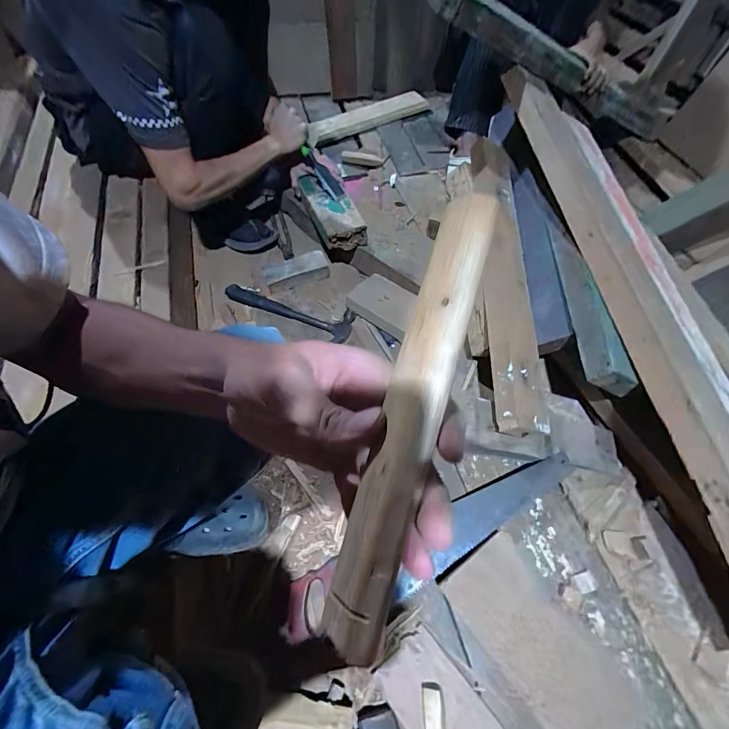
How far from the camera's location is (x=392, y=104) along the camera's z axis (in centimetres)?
133.2

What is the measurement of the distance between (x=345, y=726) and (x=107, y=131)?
4.203ft

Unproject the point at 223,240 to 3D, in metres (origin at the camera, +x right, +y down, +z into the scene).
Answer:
(-0.397, -0.351, 1.033)

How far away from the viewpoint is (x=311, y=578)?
61.6 cm

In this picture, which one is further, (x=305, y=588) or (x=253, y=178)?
(x=253, y=178)

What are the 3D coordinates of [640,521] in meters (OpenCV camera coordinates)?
(0.502, 0.286, 0.668)

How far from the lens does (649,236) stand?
0.88m

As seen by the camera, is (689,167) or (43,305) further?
(689,167)

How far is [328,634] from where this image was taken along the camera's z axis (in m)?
0.59

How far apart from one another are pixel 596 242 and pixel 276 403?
761 millimetres

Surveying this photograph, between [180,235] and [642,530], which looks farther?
[180,235]

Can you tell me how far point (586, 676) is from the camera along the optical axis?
504mm

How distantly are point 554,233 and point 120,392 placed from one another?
836mm

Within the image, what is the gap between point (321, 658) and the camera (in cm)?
57.7

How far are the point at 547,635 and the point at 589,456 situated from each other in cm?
32.2

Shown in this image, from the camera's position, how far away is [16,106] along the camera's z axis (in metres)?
1.38

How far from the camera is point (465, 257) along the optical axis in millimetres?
162

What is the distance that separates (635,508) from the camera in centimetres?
67.9

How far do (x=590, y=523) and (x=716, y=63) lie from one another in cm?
156.6

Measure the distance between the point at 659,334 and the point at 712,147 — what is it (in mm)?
983

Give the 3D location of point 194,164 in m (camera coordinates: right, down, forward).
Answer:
(-0.353, -0.415, 0.760)

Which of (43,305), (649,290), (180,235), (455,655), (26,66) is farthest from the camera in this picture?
(26,66)

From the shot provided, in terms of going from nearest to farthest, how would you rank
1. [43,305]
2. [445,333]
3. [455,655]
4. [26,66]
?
[445,333] < [43,305] < [455,655] < [26,66]
